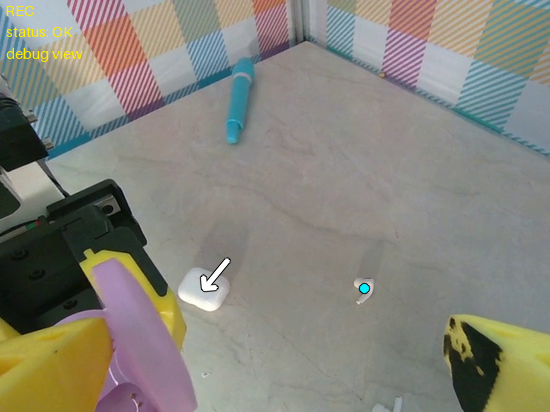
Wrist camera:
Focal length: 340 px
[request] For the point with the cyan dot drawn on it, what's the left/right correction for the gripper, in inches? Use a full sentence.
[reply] To line the gripper up with the point with the cyan dot drawn on it, it needs to move 4.1 inches to the right.
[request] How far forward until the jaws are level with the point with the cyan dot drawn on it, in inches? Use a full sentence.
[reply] The approach-axis offset between the TCP and the point with the cyan dot drawn on it is 9.4 inches.
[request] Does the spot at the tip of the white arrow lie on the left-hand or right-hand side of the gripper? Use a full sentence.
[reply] With the gripper as reference, the spot at the tip of the white arrow sits to the left.
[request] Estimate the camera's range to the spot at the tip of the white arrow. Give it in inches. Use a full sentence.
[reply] The distance between the lens and the spot at the tip of the white arrow is 15.7 inches.
